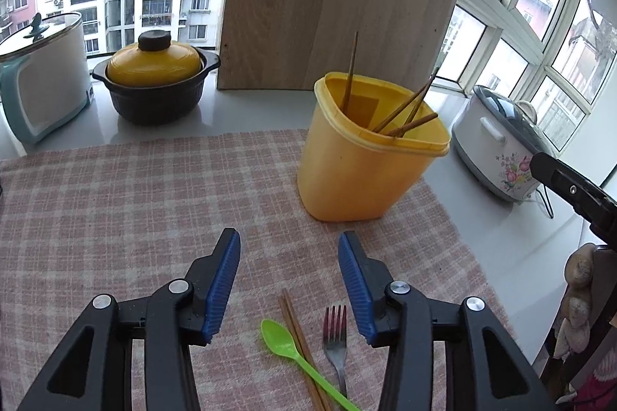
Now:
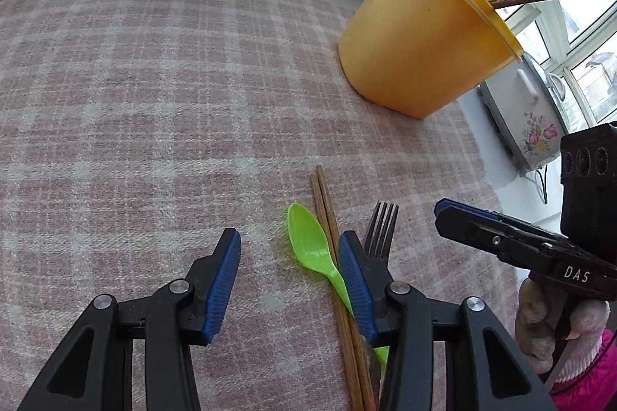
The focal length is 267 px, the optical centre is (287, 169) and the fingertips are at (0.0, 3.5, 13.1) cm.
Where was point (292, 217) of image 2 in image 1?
[265, 327]
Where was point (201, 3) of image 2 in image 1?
[185, 171]
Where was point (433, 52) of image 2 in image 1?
[358, 184]
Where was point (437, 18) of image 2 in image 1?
[349, 162]
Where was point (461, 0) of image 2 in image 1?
[360, 148]
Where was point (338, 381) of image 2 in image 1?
out of view
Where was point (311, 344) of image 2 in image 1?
[290, 400]
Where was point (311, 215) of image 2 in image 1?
[279, 324]
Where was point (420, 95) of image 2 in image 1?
[369, 202]
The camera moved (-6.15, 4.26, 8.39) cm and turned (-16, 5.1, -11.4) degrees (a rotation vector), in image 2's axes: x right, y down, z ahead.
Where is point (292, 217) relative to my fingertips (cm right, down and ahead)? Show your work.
Same point in image 1: (265, 327)
Lens distortion: too large to triangulate
Depth by eye: about 14.2 cm
Right of the camera = (x - centre x) * depth / focal length = (292 - 287) * 14.2 / 267 = 0.3 cm
Down from the camera = (y - centre y) * depth / focal length = (217 - 169) * 14.2 / 267 = 2.6 cm
From the fingertips = (right, down, depth) - fingertips = (0.3, 2.6, 14.2) - (0.0, 3.5, 13.1) = (0.3, -0.9, 1.1) cm
Would closing now pinch that exact spot? maybe
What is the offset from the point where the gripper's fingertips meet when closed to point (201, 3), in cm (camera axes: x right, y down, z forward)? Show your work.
Same point in image 1: (185, 171)
Lens distortion: too large to triangulate
Depth by eye: about 19.7 cm
Right of the camera: about -7.7 cm
Down from the camera: about -15.0 cm
From the fingertips = (right, down, depth) - fingertips = (-7.7, -15.0, 19.7) - (0.0, 3.5, 13.1) = (-7.7, -18.5, 6.6) cm
Would closing now pinch that exact spot? no
